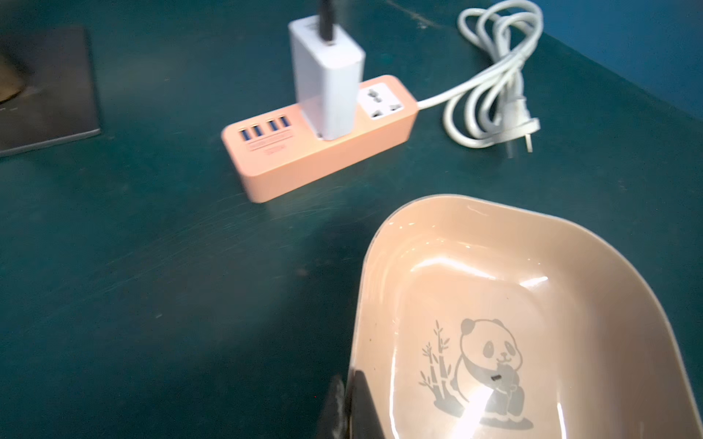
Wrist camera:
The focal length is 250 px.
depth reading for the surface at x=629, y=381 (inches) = 4.9
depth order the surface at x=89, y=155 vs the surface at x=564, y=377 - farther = surface at x=89, y=155
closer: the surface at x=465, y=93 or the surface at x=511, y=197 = surface at x=511, y=197
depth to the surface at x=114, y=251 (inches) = 6.5
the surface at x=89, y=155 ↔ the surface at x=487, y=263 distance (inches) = 11.9
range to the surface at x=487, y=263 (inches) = 6.4
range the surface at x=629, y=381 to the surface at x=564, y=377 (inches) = 1.0
